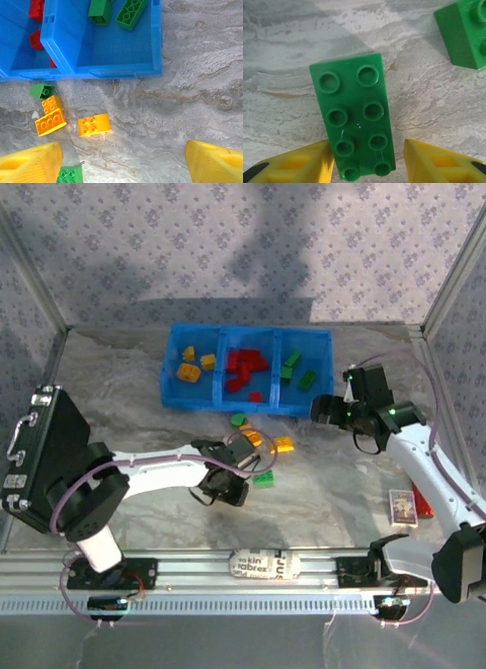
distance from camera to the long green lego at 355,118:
0.070 m
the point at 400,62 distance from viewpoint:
0.084 m
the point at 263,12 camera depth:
0.072 m
